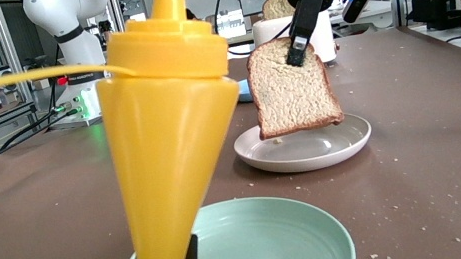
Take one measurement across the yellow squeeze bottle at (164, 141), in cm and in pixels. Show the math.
True size: about 3.5 cm
Edges: (105, 126), (218, 156)
Size in pixels = sqrt((218 - 105)^2 + (156 - 126)^2) = 117 px
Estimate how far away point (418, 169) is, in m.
0.451
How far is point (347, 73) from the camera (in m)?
0.985
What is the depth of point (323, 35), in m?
1.107
